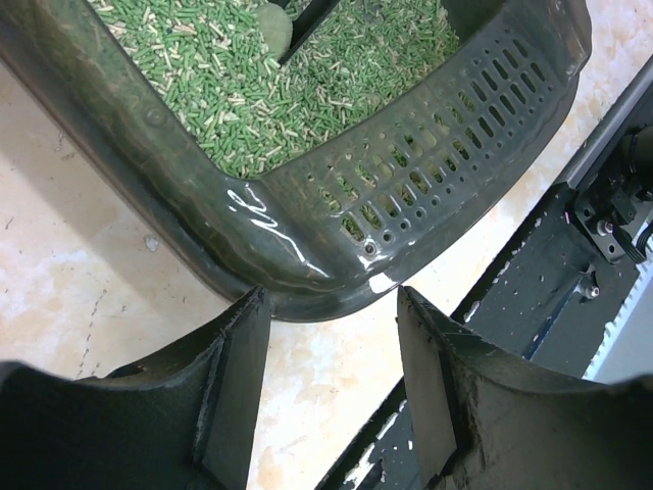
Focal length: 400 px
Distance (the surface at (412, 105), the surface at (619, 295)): 27.4 centimeters
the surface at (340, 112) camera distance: 21.1 centimeters
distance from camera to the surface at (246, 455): 11.1 centimeters
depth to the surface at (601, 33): 35.5 centimeters
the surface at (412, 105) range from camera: 18.7 centimeters
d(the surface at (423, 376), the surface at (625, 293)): 32.4 centimeters
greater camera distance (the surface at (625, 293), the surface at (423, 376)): the surface at (625, 293)
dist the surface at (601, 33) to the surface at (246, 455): 44.0 centimeters
